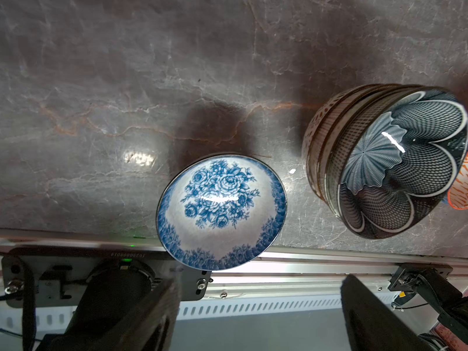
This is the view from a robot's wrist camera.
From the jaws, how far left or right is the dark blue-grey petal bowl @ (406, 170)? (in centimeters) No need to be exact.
14 centimeters to the right.
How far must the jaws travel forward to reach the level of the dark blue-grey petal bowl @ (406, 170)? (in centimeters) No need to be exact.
11 centimeters.
